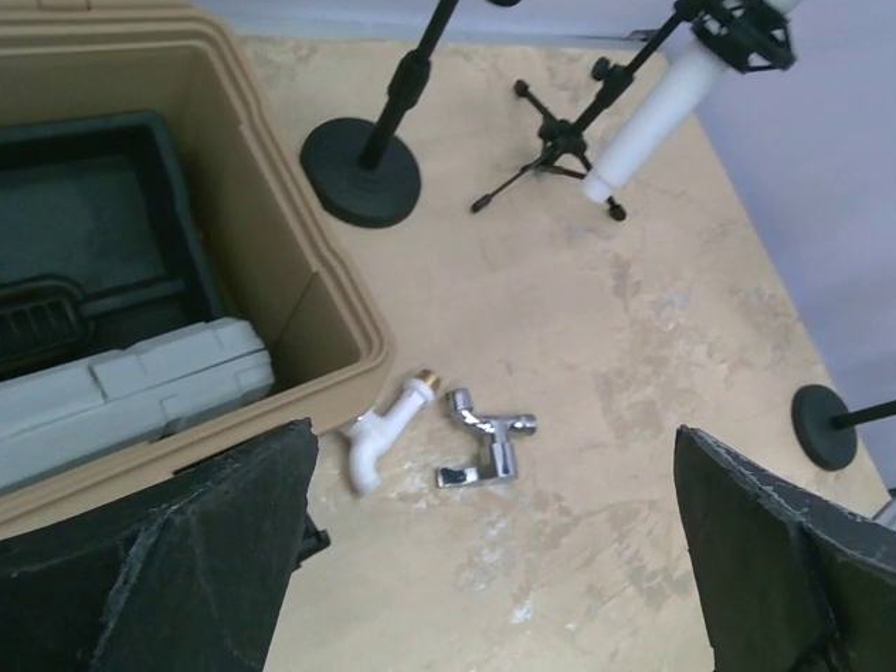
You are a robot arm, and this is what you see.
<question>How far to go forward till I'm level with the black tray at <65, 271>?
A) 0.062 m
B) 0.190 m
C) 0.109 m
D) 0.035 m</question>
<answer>B) 0.190 m</answer>
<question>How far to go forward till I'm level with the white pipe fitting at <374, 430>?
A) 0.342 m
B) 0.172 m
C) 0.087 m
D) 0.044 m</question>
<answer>B) 0.172 m</answer>
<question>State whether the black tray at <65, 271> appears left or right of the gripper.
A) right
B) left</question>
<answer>B) left</answer>
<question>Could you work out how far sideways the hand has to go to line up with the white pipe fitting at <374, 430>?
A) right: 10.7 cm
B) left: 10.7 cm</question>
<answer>B) left: 10.7 cm</answer>
